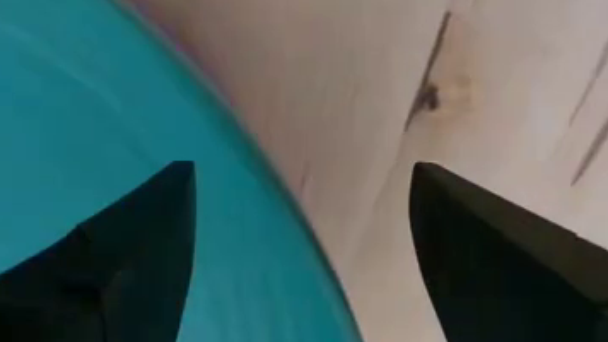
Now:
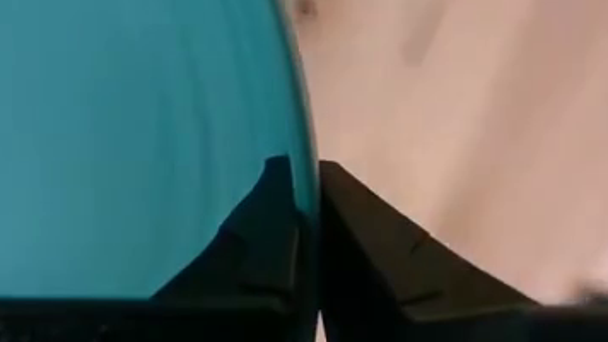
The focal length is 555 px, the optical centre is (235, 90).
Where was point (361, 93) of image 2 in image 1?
hidden
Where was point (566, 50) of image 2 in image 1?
out of view
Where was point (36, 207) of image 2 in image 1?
out of view
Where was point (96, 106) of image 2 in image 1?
hidden
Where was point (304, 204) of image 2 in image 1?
on the gripper
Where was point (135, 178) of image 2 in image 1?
out of view
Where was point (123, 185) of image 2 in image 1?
out of view
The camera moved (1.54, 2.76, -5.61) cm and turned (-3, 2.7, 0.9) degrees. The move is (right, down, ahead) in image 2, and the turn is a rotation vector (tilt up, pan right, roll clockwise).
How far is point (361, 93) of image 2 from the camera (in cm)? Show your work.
Same point in image 1: hidden, so can't triangulate
Depth by eye ~ 23.7 cm
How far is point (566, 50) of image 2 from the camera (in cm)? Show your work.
Same point in image 1: out of view, so can't triangulate
Depth by eye ~ 21.5 cm
